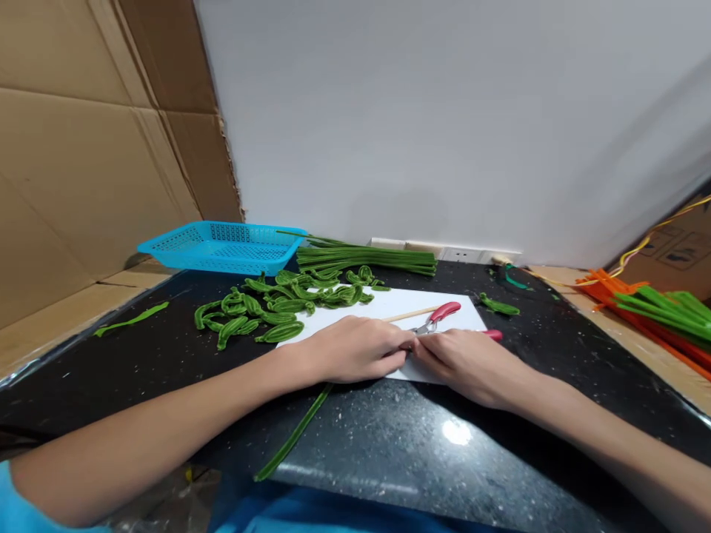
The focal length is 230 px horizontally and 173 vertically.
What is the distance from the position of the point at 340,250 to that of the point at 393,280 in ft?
0.455

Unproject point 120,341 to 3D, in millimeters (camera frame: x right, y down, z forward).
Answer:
(-313, 132, 298)

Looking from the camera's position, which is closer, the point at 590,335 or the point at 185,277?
the point at 590,335

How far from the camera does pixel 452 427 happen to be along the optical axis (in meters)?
0.229

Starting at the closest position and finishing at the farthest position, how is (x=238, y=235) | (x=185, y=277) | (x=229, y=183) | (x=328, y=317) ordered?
(x=328, y=317), (x=185, y=277), (x=229, y=183), (x=238, y=235)

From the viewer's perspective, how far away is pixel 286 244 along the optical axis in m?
0.552

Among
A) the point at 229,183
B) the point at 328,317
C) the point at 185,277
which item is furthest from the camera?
the point at 229,183

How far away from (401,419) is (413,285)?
0.283 m

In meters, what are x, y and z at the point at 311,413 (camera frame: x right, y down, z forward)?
(-0.043, 0.194, 0.228)

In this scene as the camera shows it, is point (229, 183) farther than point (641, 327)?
Yes

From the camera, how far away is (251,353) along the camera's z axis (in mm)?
298

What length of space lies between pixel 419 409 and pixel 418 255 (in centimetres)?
35.7

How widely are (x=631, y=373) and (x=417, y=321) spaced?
27.5 cm

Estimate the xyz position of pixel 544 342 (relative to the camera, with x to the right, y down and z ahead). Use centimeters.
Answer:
(27.6, 14.7, 34.6)

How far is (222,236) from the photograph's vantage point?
0.571 m

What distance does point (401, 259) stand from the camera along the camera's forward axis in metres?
0.503

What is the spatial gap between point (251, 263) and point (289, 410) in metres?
0.347

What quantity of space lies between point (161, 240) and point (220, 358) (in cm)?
37.2

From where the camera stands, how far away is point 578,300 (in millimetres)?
447

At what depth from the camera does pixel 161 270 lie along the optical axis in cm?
44.8

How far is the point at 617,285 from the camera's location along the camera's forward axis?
427mm

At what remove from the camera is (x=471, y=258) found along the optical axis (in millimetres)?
568
